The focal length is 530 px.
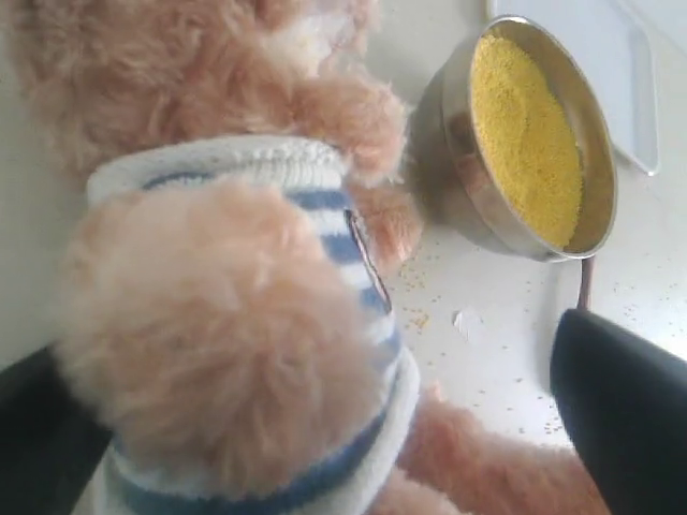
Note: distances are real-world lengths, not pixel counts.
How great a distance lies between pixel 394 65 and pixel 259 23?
0.21 metres

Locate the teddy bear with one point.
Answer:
(227, 323)

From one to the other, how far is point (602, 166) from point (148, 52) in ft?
1.00

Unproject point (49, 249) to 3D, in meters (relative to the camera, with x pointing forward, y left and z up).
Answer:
(0.195, 0.106, -0.006)

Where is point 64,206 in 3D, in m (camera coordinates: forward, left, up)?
(0.201, 0.104, 0.010)

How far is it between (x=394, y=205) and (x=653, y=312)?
341mm

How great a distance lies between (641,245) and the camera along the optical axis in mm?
495

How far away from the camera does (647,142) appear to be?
1.816ft

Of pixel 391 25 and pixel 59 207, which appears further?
pixel 391 25

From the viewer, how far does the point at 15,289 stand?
185mm

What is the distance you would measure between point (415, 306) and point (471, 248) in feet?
0.23

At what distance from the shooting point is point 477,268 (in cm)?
34.4

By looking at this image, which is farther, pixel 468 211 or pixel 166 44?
pixel 468 211

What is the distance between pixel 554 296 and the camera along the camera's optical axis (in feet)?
1.27

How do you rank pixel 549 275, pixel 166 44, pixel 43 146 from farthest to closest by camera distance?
pixel 549 275 → pixel 43 146 → pixel 166 44

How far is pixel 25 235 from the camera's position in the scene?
191 mm

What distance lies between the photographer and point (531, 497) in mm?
190

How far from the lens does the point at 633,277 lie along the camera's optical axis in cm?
47.0
